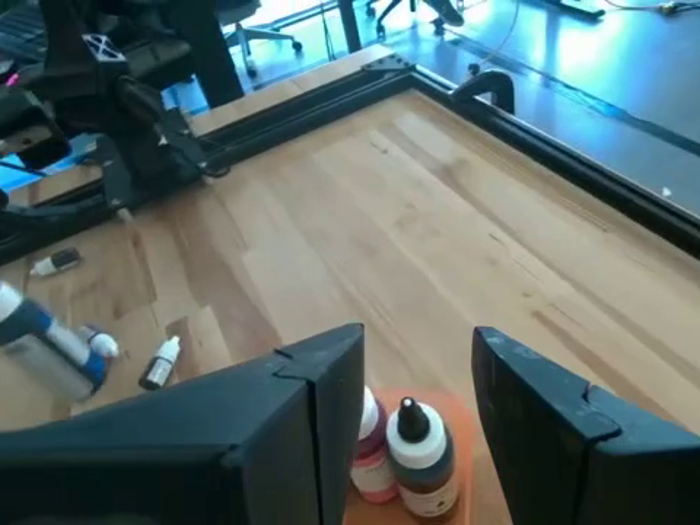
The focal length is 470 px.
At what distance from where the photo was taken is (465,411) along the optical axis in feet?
1.055

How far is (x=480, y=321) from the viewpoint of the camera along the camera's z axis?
14.59 inches

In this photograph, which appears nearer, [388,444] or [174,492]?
[174,492]

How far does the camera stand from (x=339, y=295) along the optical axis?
1.396 feet

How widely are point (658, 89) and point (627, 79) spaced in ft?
0.562

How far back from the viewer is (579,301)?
0.362 metres

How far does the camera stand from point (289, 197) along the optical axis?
54.9 centimetres

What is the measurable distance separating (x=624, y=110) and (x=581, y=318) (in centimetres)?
213.5

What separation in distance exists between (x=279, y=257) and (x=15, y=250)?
0.331 m

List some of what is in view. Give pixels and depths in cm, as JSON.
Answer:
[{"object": "bottle", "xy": [43, 343], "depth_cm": 31.1}, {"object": "standing bottles", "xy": [403, 444], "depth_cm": 21.9}]

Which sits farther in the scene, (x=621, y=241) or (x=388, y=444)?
(x=621, y=241)

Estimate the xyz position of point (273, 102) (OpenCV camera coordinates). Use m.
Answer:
(-0.112, -0.236, 0.706)

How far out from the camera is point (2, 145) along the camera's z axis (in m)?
0.320

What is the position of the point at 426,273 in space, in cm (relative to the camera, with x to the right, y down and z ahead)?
(6.9, 1.0, 42.0)

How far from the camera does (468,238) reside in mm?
438

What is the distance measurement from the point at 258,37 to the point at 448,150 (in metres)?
3.080

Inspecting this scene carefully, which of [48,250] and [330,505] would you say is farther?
[48,250]

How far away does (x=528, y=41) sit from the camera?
2722mm
